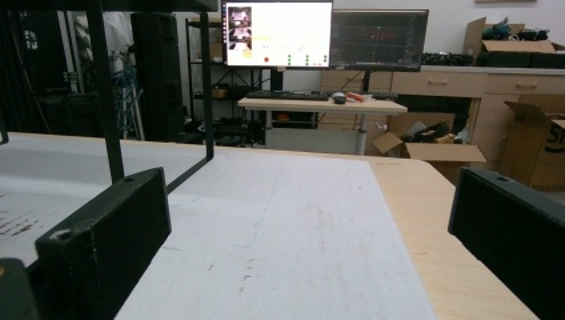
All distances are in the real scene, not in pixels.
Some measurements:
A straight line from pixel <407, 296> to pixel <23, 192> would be 0.38 m long.
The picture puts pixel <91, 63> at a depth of 2.35 m.
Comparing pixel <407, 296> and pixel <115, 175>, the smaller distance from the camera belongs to pixel <407, 296>.
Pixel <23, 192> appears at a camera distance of 0.31 m.
